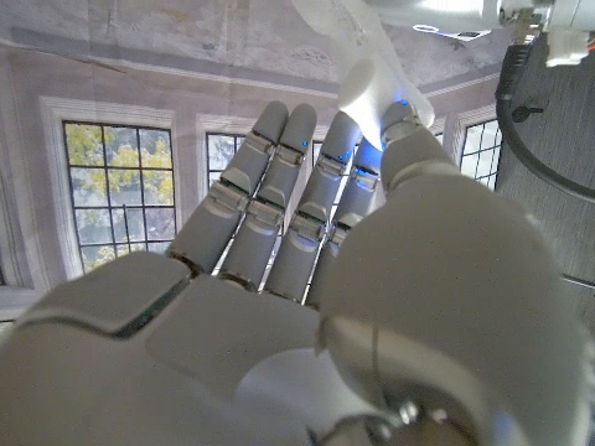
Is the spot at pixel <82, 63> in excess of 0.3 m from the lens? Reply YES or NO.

YES

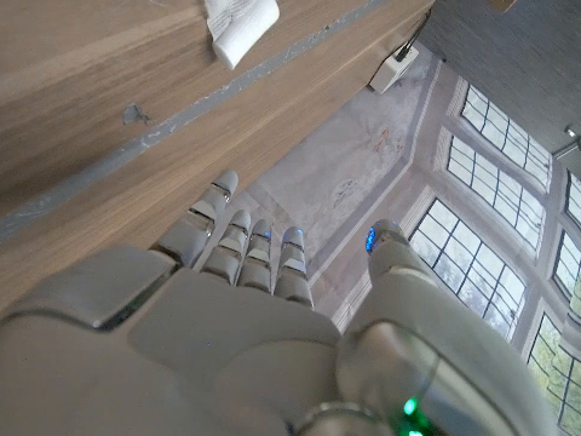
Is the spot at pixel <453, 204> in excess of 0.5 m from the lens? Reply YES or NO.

YES

